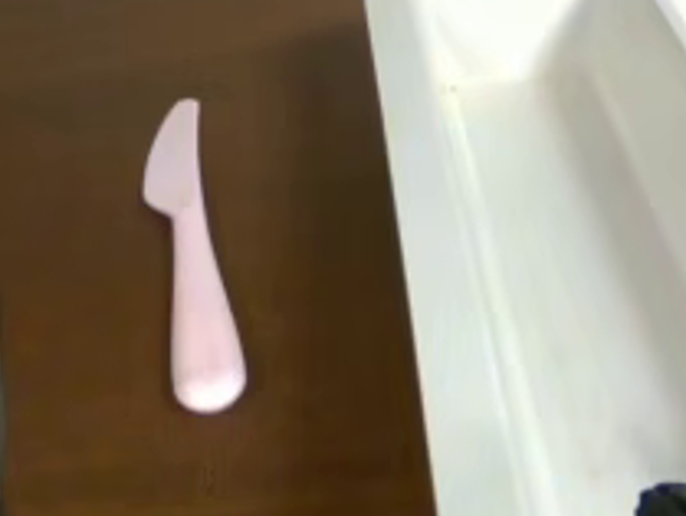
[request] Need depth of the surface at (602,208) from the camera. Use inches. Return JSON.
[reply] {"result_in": 14.1}
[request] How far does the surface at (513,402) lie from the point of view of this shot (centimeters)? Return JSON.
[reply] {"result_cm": 30.2}
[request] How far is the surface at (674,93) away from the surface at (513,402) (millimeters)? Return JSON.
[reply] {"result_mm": 109}
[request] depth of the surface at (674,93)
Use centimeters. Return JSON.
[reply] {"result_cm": 34.0}
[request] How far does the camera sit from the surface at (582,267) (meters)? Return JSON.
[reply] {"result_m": 0.339}
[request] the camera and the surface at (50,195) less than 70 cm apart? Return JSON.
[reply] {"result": true}
